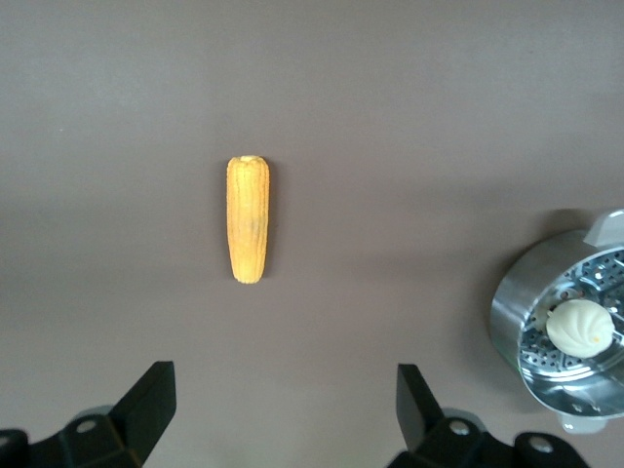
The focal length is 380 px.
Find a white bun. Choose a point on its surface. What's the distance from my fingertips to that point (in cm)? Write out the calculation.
Where the fingertips would meet: pixel (289, 372), depth ~ 16.4 cm
White bun: pixel (580, 326), depth ~ 49.2 cm
Forward = object depth - fingertip depth = 49.2 - 16.4 = 32.8 cm
Right of the fingertips ~ 36.1 cm
Down from the fingertips ~ 6.0 cm
Straight-line distance = sqrt(forward**2 + right**2 + down**2) = sqrt(32.8**2 + 36.1**2 + 6.0**2) = 49.1 cm
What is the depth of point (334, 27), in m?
0.422
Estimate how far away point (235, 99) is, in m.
0.441
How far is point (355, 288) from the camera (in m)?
0.515
